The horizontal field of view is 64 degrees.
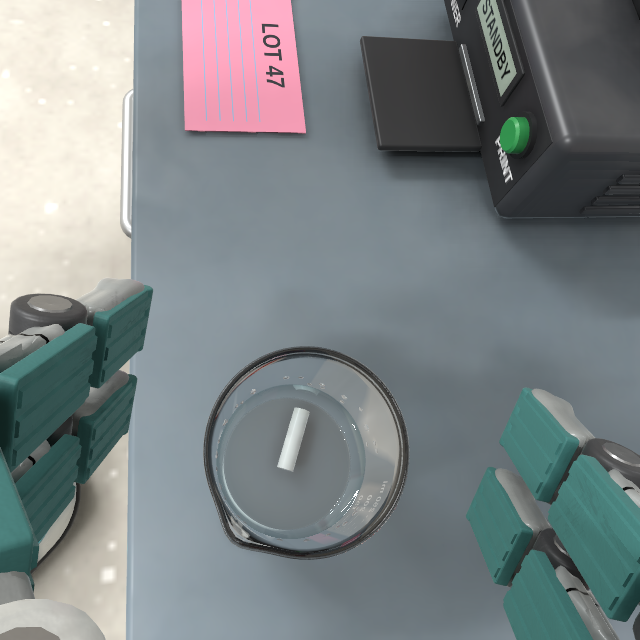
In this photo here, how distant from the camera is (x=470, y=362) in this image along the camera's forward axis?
0.297 meters

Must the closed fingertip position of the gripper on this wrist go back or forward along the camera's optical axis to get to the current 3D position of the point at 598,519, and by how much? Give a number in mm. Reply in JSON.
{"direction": "back", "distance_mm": 41}

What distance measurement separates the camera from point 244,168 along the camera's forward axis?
0.316 metres

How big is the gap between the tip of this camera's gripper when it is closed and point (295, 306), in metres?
0.150

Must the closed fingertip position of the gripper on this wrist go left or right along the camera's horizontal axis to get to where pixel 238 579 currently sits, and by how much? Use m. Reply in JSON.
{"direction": "left", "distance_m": 0.039}

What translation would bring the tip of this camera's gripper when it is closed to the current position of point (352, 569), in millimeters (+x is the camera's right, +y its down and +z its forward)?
(16, 94, 105)

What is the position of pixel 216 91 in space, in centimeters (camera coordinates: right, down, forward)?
(-6.7, -14.7, 32.9)

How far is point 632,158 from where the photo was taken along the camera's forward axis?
0.881 feet

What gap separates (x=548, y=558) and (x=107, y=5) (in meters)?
1.728

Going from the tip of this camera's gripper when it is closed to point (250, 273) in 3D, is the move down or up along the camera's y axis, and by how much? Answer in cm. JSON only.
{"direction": "up", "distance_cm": 5.5}

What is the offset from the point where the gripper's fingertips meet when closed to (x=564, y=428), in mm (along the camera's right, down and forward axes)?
(61, -1, -19)

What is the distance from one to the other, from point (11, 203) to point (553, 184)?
4.119 ft

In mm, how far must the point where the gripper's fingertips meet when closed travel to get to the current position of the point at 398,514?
143

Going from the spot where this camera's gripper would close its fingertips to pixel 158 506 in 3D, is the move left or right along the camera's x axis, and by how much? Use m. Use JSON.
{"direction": "left", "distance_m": 0.078}

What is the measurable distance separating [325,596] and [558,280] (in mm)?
232

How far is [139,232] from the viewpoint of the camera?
0.956 ft

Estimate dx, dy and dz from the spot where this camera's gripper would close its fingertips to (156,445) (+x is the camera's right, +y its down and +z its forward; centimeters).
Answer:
(-8.2, 3.4, 10.9)

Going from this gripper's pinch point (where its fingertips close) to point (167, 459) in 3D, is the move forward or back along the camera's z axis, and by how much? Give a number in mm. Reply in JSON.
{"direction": "forward", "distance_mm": 108}

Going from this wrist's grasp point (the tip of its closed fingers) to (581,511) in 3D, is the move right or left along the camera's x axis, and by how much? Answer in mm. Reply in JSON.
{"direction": "right", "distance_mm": 56}

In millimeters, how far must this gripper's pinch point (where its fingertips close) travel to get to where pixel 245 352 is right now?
138
